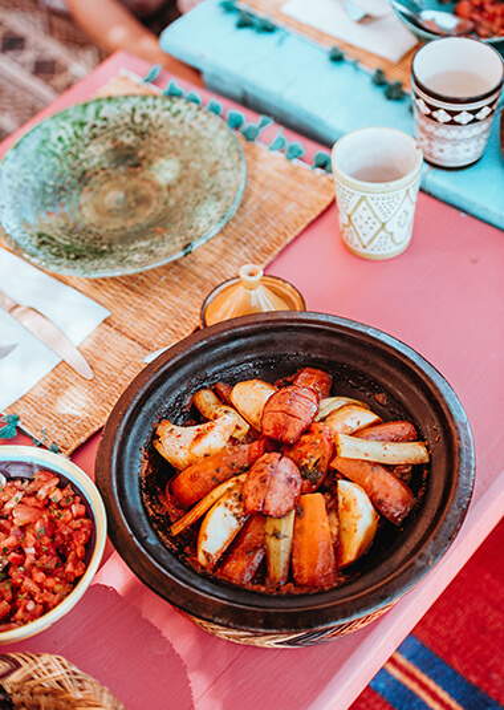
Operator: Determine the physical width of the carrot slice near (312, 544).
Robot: ~2.7cm
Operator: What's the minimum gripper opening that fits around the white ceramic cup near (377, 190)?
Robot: ~7.5cm
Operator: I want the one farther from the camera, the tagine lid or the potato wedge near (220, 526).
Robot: The tagine lid
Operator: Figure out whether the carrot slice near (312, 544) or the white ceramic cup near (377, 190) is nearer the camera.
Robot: The carrot slice
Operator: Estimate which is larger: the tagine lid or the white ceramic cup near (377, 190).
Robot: The white ceramic cup
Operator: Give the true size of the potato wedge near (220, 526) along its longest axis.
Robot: ~6.5cm
